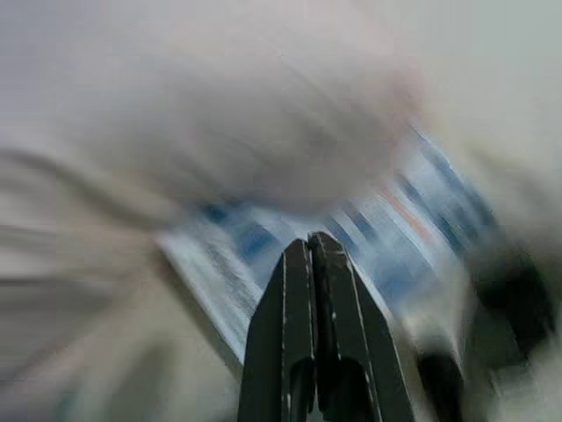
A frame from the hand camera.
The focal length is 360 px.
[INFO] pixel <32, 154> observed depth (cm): 11.9
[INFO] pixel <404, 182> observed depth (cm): 23.6
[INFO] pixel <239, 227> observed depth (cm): 22.0
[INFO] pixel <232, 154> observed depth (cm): 16.1
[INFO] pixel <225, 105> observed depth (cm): 14.6
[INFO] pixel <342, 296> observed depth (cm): 7.7
